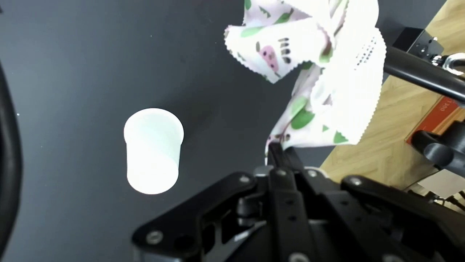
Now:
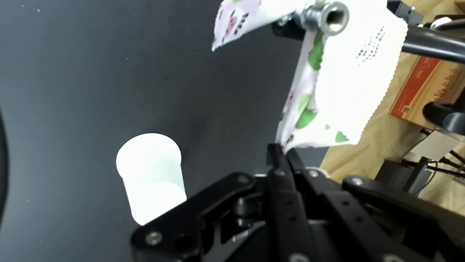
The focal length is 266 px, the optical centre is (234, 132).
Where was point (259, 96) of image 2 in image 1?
[267, 95]
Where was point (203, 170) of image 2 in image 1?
[201, 153]
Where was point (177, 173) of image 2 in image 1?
[177, 152]
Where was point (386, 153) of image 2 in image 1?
[394, 180]
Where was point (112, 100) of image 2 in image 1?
[130, 72]
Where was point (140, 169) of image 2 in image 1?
[142, 138]
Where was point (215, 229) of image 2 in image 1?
on the gripper
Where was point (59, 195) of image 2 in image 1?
[68, 148]
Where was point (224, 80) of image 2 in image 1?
[236, 74]
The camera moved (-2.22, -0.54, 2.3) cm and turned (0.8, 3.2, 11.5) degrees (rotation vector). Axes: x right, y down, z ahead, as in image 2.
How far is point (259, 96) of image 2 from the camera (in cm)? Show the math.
Match in image 1: (267, 95)
Lens distortion: small
Corrected for the turn = (267, 95) rotated by (-0.8, -3.2, -11.5) degrees = (244, 95)
Parallax in x = 244 - 259 = -15 px
Pixels from centre = 244 - 234 = 10 px
Depth = (focal length * move right - pixels from centre * move ahead) / parallax = (266 * (-2.22) - 10 * 2.3) / (-15) = (-590.52 - 23) / (-15) = -613.52 / (-15) = 40.9 cm
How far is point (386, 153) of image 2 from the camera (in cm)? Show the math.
Match in image 1: (394, 180)
Lens distortion: small
Corrected for the turn = (394, 180) rotated by (-0.8, -3.2, -11.5) degrees = (381, 152)
Parallax in x = 381 - 386 = -5 px, too small to triangulate
Depth ~ 176.9 cm
